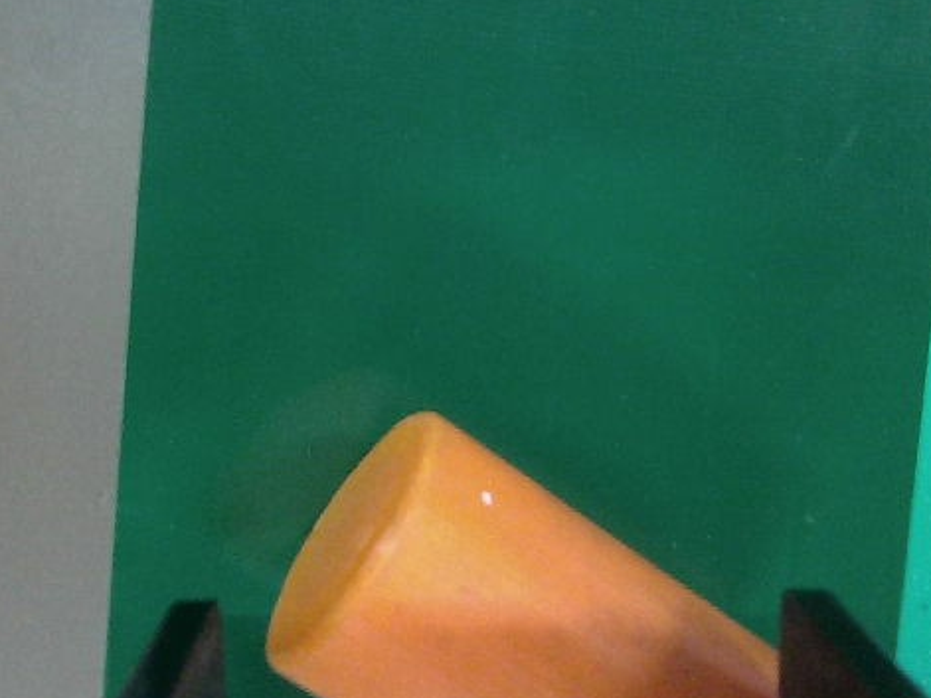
Query: Camera distance of the orange cylinder @ (459, 611)?
Result: It's about 5.2 in away.
Query: For a straight-on approach to the orange cylinder @ (459, 611), what lateral and vertical repositioning does the gripper need first?
Result: Just 0.3 in to the left and 0.6 in up.
